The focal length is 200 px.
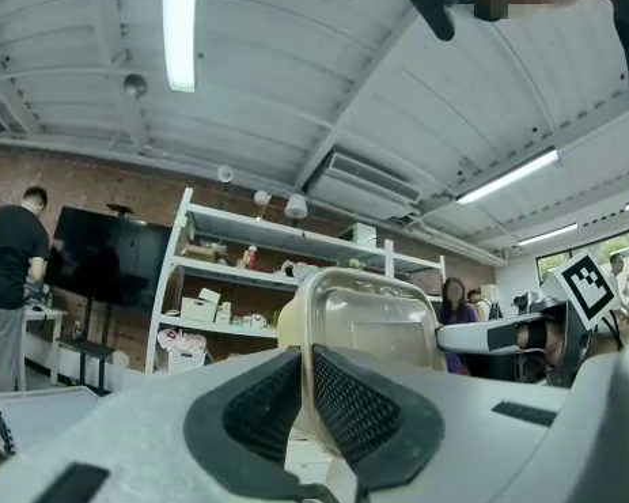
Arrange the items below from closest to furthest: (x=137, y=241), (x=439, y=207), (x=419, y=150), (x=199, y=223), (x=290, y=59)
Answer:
(x=290, y=59), (x=137, y=241), (x=199, y=223), (x=419, y=150), (x=439, y=207)

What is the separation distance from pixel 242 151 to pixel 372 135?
4.830ft

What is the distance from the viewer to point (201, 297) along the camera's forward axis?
53.28 inches

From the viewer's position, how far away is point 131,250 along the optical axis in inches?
50.05

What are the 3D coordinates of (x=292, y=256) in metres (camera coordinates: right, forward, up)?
(-0.244, 2.311, -0.055)

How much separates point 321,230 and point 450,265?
9.400 ft

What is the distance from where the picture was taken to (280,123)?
1776mm

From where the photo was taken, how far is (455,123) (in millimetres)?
1532

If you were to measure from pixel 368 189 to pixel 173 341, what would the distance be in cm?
234.6

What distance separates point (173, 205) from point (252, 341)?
64.84 inches

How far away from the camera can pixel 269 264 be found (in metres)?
2.185

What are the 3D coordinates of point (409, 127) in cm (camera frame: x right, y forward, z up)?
(91.8, 168.8, 117.2)

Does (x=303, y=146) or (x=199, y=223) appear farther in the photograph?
(x=303, y=146)

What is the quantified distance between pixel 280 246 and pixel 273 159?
1.072m

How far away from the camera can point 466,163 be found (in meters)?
2.009

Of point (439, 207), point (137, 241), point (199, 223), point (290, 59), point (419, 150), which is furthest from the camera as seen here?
point (439, 207)

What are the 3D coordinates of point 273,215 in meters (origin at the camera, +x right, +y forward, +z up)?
(-0.477, 2.359, 0.425)

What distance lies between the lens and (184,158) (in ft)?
6.330

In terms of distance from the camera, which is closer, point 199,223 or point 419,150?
point 199,223

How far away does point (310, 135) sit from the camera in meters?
1.928

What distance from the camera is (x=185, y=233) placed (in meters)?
1.471

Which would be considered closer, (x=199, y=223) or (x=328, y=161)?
(x=199, y=223)

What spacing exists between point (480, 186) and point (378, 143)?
3.864ft
